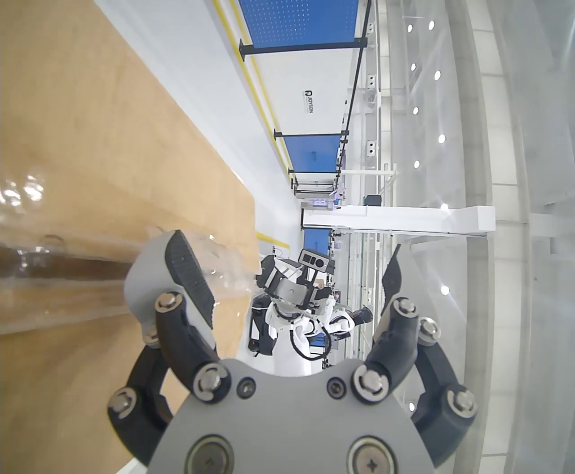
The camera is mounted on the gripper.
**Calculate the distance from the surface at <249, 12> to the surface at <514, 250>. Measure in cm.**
716.4

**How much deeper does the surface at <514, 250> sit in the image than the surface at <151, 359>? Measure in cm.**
495.7

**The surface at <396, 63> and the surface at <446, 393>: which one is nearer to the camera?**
surface at <446, 393>

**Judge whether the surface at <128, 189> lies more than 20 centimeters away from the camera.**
no

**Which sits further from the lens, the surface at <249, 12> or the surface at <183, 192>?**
surface at <249, 12>

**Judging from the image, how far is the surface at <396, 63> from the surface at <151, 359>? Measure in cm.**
981.3

